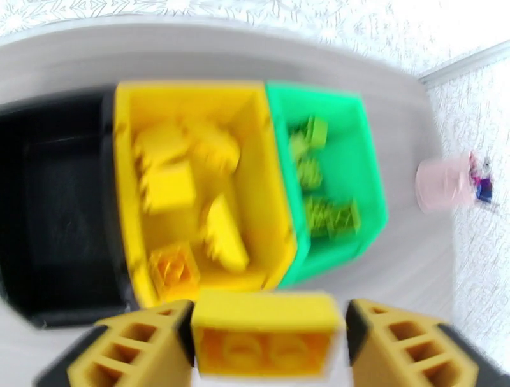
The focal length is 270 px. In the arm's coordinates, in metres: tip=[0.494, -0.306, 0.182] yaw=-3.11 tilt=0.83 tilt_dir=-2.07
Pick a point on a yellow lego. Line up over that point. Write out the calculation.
Yellow lego: at (264, 335)
Where the gripper would land: (269, 320)
Error right in the picture: about -0.009 m
Error up in the picture: about -0.001 m
Picture right, in the arm's axes = (cos(yaw), sin(yaw)) = (cos(-3.11), sin(-3.11)) = (-1.000, -0.032)
Picture up, in the arm's axes = (-sin(yaw), cos(yaw)) = (0.032, -1.000)
Move = error right * picture right + error up * picture up = -0.009 * (-1.000, -0.032) + (-0.001) * (0.032, -1.000) = (0.009, 0.001) m
Goal = tip + move = (0.494, -0.306) + (0.009, 0.001) = (0.503, -0.305) m
Length of the move = sqrt(0.009^2 + 0.001^2) = 0.009 m
Already lined up (within 0.02 m)? 0.009 < 0.02, so yes
